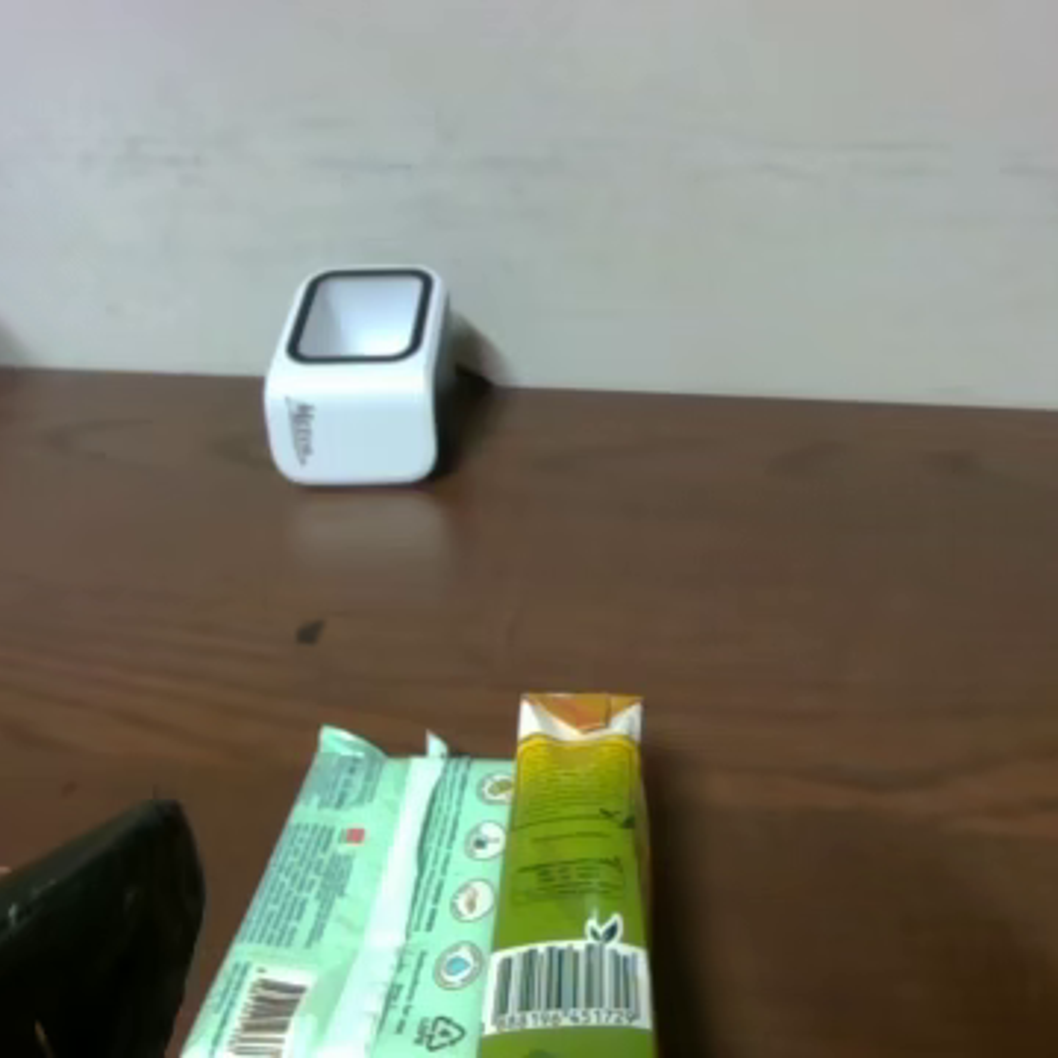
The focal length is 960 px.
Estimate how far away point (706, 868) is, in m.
0.299
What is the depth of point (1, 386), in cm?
64.1
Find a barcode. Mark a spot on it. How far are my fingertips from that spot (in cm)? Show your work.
Where the fingertips would meet: pixel (659, 875), depth ≈ 9.5 cm
Barcode: pixel (562, 983), depth ≈ 20.2 cm
Ahead = object depth - fingertip depth = 20.2 - 9.5 = 10.7 cm
Right of the fingertips ≈ -2.1 cm
Down from the fingertips ≈ 6.3 cm
Straight-line distance = √(ahead² + right² + down²) = √(10.7² + (-2.1)² + 6.3²) = 12.6 cm
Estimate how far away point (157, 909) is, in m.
0.087
